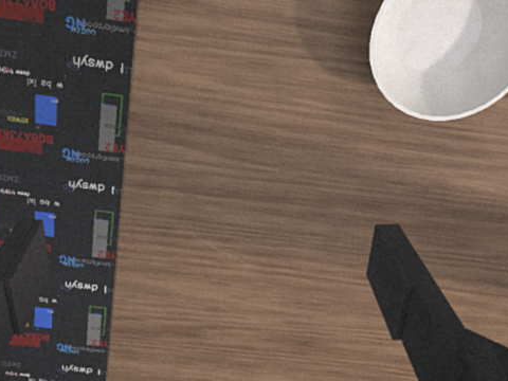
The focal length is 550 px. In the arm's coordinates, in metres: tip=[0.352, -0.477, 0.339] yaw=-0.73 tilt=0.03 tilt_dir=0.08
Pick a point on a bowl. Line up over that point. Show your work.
Bowl: pixel (452, 53)
Going straight down, the gripper lands at: (204, 51)
Error right in the image: about 0.186 m
Error up in the image: about 0.001 m
Image right, in the arm's axes = (cos(yaw), sin(yaw)) = (cos(-0.73), sin(-0.73)) = (0.745, -0.667)
Image up, in the arm's axes = (-sin(yaw), cos(yaw)) = (0.667, 0.745)
Move = error right * image right + error up * image up = 0.186 * (0.745, -0.667) + 0.001 * (0.667, 0.745) = (0.139, -0.123) m
Target = tip + move = (0.352, -0.477) + (0.139, -0.123) = (0.491, -0.600) m
Distance to move = sqrt(0.139^2 + (-0.123)^2) = 0.186 m
Lined up to begin with (within 0.02 m)? 0.186 >= 0.02, so no
